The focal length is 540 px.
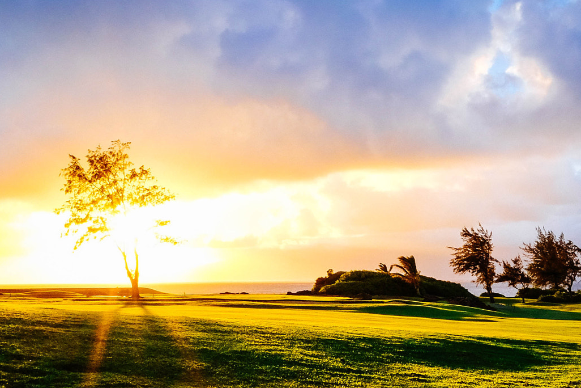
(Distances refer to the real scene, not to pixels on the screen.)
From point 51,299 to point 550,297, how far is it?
56356mm

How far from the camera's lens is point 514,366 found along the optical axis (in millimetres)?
16491

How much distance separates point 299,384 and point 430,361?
5879 mm

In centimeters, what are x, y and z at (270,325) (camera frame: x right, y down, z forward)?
(-73, 523, 2102)

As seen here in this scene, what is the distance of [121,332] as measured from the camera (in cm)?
1728

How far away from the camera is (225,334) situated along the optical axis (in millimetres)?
18106

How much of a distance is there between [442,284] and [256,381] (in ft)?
180

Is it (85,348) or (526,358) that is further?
(526,358)

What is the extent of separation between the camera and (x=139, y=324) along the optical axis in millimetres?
19411

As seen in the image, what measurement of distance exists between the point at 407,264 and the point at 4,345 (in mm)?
54220

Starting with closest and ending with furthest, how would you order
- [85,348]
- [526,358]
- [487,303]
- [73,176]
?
[85,348] < [526,358] < [73,176] < [487,303]

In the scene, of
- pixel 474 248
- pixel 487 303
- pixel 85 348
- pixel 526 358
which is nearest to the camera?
pixel 85 348

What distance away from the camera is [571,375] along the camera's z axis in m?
15.4

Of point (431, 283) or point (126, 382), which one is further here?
point (431, 283)

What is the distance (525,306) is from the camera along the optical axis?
2217 inches

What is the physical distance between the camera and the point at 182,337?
17.0 m

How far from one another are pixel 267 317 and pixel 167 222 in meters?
26.2

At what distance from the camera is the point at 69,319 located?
62.2 feet

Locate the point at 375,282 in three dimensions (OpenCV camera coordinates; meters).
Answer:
(9.84, 10.22, 60.16)

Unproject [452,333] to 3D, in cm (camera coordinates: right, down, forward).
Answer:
(703, 605, 2237)

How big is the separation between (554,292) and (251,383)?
69611 millimetres

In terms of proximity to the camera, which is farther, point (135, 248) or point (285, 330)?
point (135, 248)

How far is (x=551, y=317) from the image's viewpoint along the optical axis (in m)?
41.4
